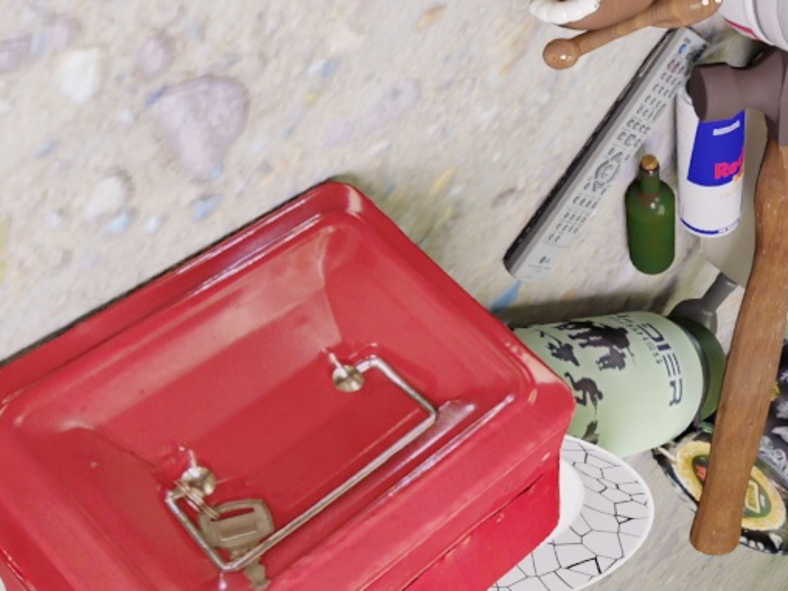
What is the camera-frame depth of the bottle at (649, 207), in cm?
71.1
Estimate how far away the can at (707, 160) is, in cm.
69.3
